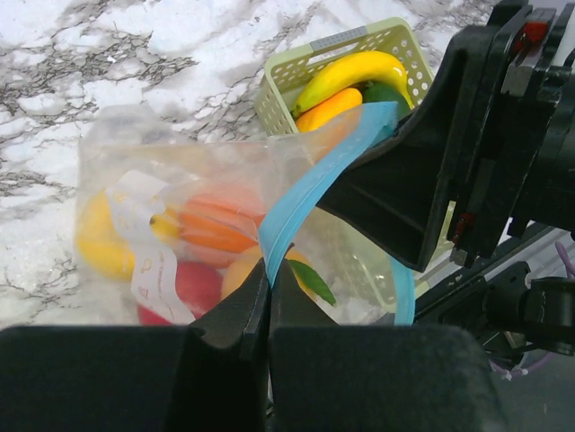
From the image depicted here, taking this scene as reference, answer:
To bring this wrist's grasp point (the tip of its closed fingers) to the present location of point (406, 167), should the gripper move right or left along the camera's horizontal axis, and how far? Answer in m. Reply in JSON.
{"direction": "right", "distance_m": 0.058}

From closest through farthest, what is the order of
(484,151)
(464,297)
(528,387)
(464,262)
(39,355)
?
(39,355), (484,151), (464,262), (464,297), (528,387)

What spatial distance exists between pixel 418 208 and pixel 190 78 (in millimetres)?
339

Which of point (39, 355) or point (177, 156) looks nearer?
point (39, 355)

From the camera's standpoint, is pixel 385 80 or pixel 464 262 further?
pixel 385 80

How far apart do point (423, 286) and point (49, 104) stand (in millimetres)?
435

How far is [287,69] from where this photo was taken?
38.3 cm

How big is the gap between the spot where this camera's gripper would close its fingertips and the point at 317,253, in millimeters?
292

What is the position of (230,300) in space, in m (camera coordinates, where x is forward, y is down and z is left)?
(0.096, 0.022, 0.016)

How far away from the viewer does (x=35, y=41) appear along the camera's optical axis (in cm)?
35.2

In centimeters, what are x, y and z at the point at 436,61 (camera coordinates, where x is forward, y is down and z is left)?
(55.2, -25.1, -23.1)

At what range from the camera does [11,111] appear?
13.30 inches

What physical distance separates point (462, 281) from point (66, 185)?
0.520 metres

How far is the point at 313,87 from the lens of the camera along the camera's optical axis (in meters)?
0.393

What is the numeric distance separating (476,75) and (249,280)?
9.7 centimetres

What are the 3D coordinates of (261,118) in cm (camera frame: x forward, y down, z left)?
(42.1, -12.2, 3.4)

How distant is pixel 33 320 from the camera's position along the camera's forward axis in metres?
0.326

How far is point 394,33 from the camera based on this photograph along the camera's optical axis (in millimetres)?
437

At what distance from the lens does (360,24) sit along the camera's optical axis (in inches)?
19.87

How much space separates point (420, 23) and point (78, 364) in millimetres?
649

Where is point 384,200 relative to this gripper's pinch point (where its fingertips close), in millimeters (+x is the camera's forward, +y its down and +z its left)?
(23, -29, -53)

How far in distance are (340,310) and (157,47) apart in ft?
1.245

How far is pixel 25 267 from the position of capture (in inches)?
12.91

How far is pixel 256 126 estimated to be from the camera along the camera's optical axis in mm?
428

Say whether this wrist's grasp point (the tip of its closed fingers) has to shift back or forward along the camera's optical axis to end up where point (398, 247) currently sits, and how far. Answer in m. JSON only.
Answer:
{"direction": "forward", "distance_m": 0.024}

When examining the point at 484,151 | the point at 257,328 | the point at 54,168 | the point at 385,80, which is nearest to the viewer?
the point at 257,328

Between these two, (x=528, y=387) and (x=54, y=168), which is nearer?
(x=54, y=168)
